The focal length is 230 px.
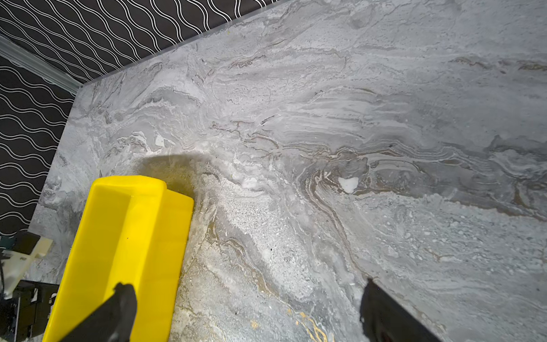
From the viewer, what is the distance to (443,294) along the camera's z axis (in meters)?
0.215

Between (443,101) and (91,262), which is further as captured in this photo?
(91,262)

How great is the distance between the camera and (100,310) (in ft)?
0.233

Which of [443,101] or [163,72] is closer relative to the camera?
[443,101]

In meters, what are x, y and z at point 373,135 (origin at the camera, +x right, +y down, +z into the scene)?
(0.113, -0.038, 0.274)

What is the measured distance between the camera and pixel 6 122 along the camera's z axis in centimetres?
57.9

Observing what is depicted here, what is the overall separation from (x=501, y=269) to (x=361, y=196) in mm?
115

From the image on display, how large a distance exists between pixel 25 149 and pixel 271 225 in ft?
2.683

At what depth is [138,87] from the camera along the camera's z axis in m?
0.522

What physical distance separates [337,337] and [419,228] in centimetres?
12.8

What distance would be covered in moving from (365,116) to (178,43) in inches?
17.61

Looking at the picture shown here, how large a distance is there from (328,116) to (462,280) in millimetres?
200

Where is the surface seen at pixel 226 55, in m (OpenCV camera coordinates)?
(-0.090, -0.203, 0.418)

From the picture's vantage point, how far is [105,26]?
1.695 feet

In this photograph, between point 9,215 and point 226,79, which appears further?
point 9,215

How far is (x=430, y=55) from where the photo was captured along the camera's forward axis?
27.4cm

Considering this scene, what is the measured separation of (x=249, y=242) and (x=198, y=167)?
0.152m

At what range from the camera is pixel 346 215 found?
26.2 cm

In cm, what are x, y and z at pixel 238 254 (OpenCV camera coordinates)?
(-4.9, 10.4, 30.0)

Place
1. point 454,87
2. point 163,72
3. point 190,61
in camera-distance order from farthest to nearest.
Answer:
point 163,72, point 190,61, point 454,87

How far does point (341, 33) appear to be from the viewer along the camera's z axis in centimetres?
32.9

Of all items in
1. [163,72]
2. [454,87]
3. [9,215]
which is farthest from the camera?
[9,215]

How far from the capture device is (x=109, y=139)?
1.683 ft
